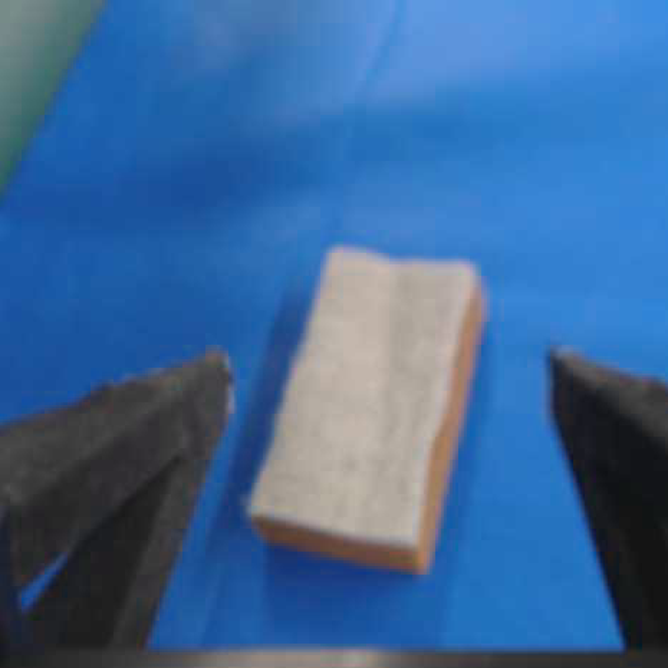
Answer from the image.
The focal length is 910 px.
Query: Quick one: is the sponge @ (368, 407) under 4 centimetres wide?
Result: no
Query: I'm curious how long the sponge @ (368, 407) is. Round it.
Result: 10 centimetres, roughly.
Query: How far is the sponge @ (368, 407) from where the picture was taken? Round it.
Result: The depth is 28 centimetres.
